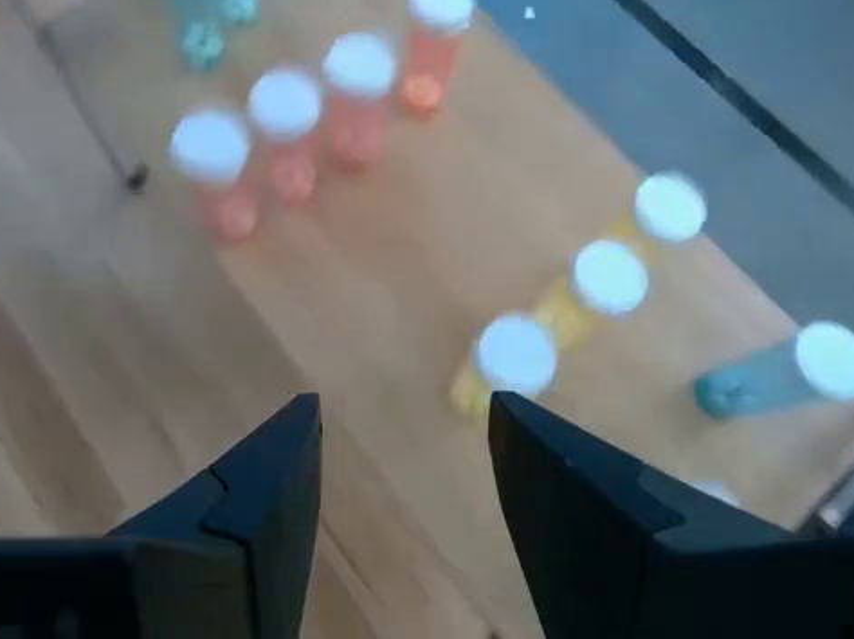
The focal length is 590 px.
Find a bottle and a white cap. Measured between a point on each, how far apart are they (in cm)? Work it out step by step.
Bottle: at (285, 101), depth ≈ 21.8 cm
White cap: at (835, 360), depth ≈ 19.8 cm
Offset in the image plane ≈ 21.4 cm
Depth offset = 21.8 - 19.8 = 2.0 cm
Straight-line distance = √(offset in the image plane² + depth offset²) = √(21.4² + 2.0²) = 21.5 cm
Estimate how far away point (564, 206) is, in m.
0.28
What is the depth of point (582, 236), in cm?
28.0
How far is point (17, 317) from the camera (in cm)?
39.5
